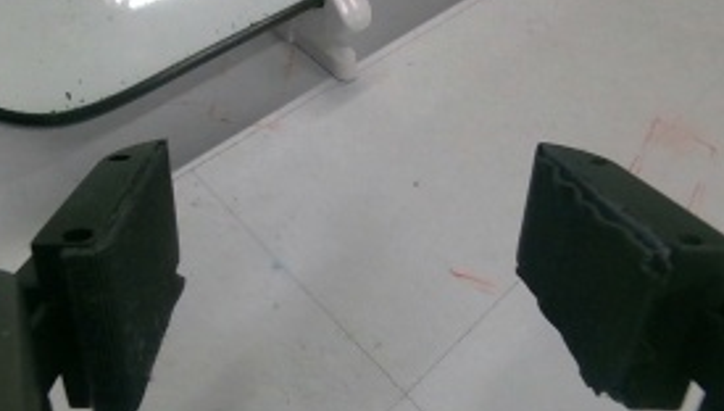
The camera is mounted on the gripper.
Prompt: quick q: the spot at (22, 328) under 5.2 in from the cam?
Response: yes

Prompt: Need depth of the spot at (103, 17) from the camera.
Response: 145 mm

